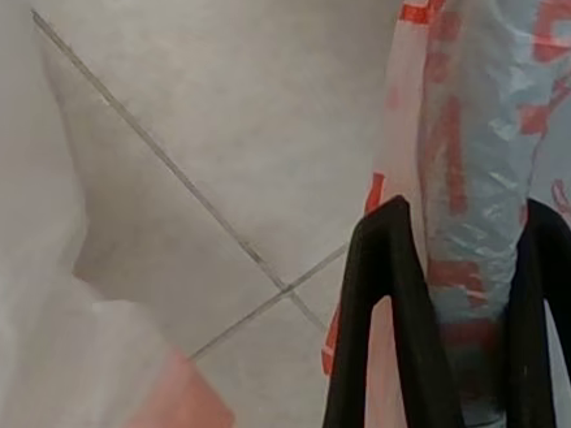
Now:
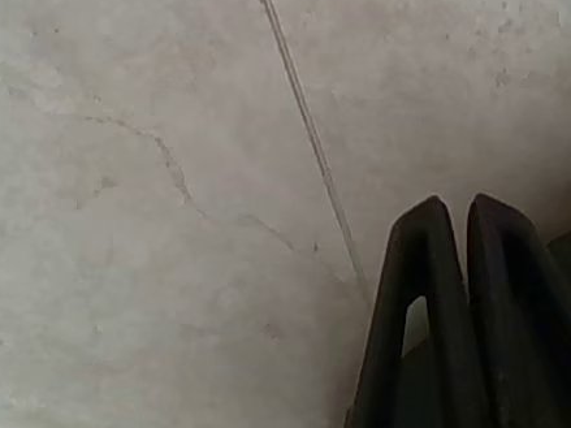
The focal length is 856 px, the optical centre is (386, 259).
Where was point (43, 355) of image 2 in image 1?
out of view
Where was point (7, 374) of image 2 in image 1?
out of view
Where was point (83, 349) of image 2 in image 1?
out of view
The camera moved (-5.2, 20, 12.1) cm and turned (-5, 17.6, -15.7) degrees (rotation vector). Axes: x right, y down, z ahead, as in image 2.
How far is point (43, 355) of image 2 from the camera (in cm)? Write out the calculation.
Same point in image 1: out of view, so can't triangulate
Depth by eye: about 44.8 cm
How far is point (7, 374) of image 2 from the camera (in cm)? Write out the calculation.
Same point in image 1: out of view, so can't triangulate
Depth by eye: about 44.9 cm
